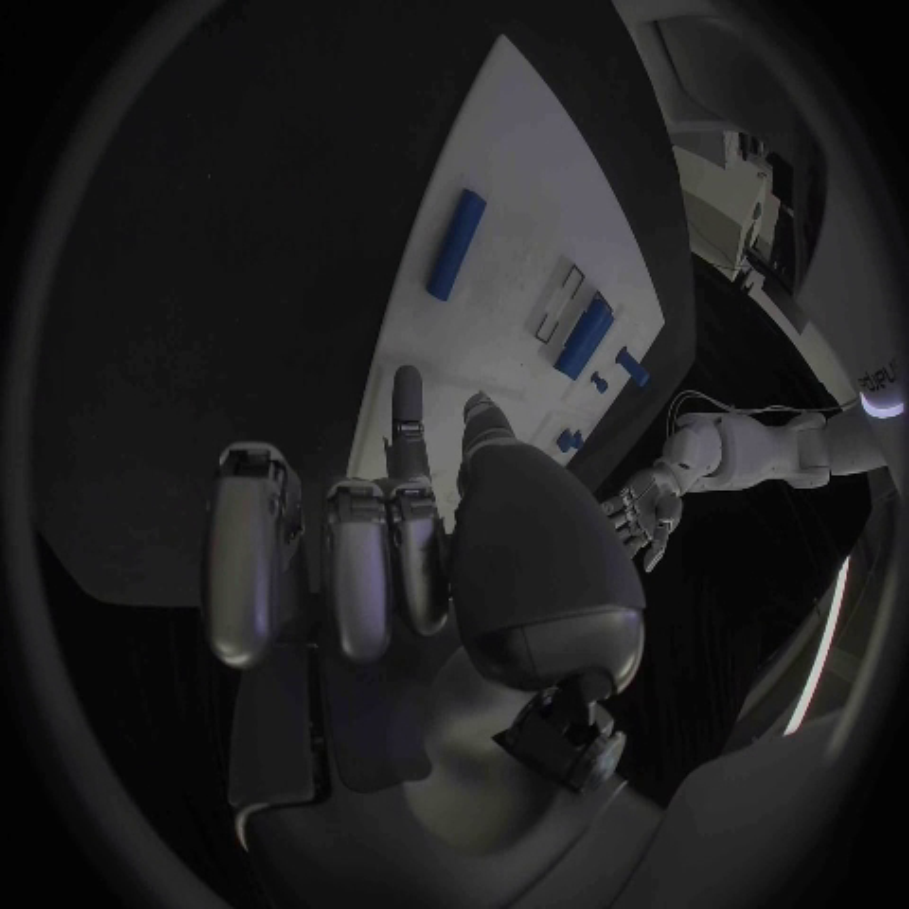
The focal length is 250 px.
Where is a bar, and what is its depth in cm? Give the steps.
Location: (455, 245)
Edge pixels: (434, 295), (475, 194)
Span in the image = √((475 - 434)² + (295 - 194)²) = 109 px
Actual span ≈ 5.1 cm
Distance = focal length × actual span / span in the image = 250 × 5.1 / 109 = 11.7 cm
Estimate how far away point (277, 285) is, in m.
0.10
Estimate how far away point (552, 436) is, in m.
0.32
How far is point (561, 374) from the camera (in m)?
0.25
